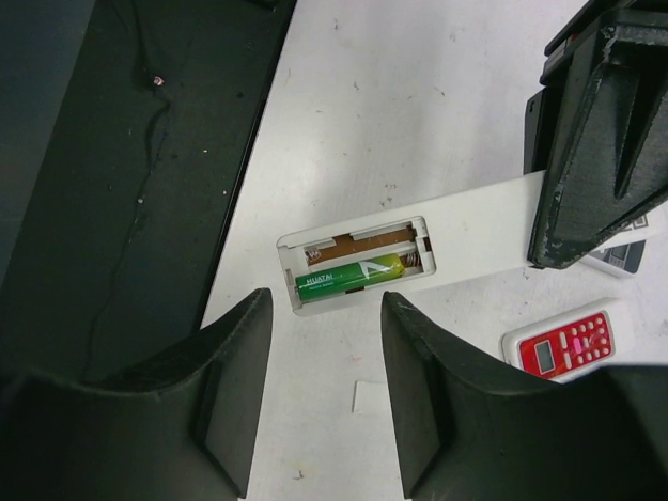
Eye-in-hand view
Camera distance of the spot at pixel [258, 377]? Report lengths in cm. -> I'd estimate 12.9 cm.
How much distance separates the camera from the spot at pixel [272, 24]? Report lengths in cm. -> Maybe 33.5 cm.
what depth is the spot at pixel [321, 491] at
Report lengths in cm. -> Roughly 33.9 cm from the viewpoint.
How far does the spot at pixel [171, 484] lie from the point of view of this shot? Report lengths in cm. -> It's 6.6 cm away.
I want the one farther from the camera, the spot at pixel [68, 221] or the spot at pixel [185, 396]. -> Farther: the spot at pixel [68, 221]
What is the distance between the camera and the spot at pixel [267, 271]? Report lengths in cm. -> It's roughly 33.2 cm from the lens.
